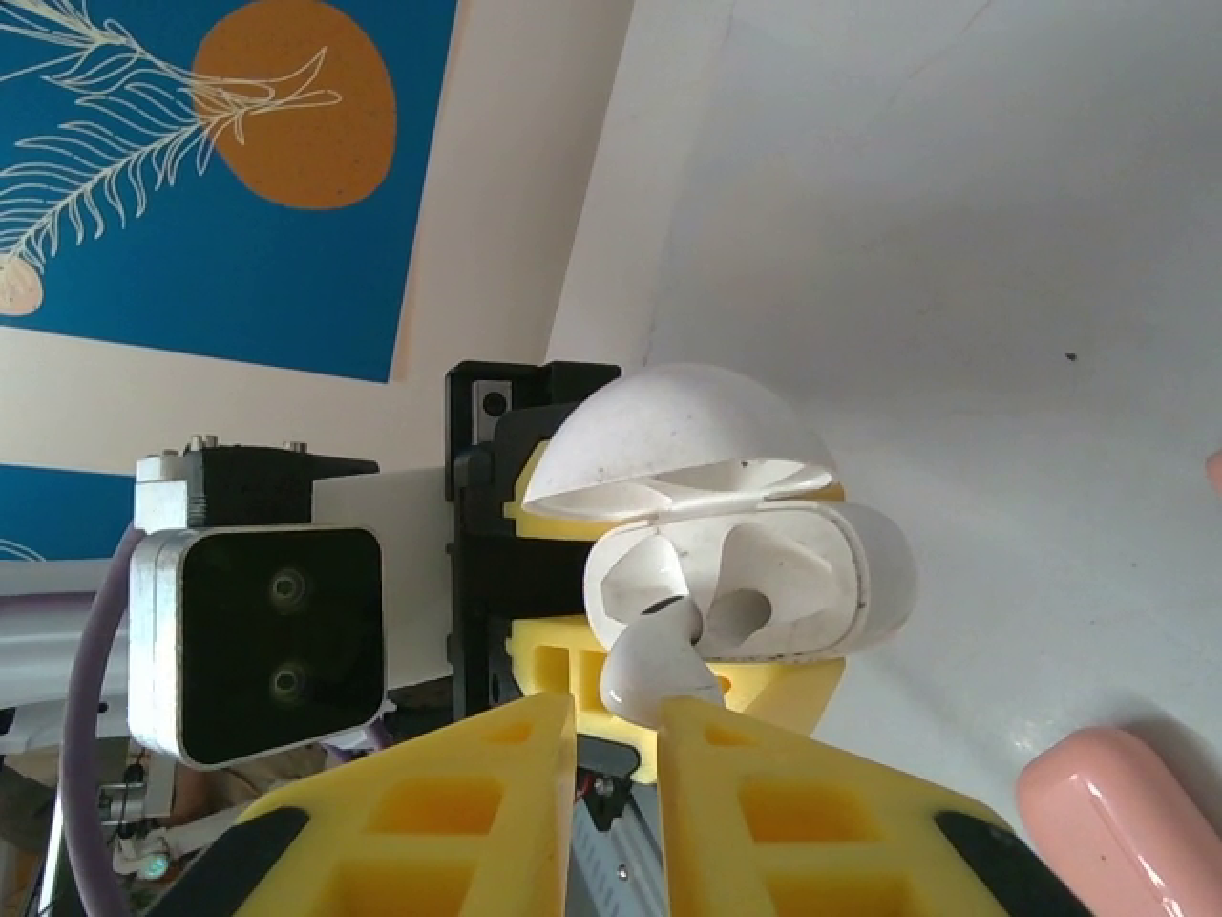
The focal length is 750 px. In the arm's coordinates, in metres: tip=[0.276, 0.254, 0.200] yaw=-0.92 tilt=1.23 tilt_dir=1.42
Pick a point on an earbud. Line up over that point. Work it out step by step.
Earbud: at (652, 667)
Spot straight below the gripper: (626, 727)
Gap right in the picture ~ 0.001 m
Gap up in the picture ~ 0.008 m
Picture right, in the arm's axes = (cos(yaw), sin(yaw)) = (cos(-0.92), sin(-0.92)) = (0.606, -0.796)
Picture up, in the arm's axes = (-sin(yaw), cos(yaw)) = (0.796, 0.606)
Move = gap right * picture right + gap up * picture up = 0.001 * (0.606, -0.796) + 0.008 * (0.796, 0.606) = (0.007, 0.004) m
New position = tip + move = (0.276, 0.254) + (0.007, 0.004) = (0.283, 0.258) m
Distance to move = sqrt(0.007**2 + 0.004**2) = 0.008 m
Lined up before moving (within 0.02 m)? 0.008 < 0.02, so yes
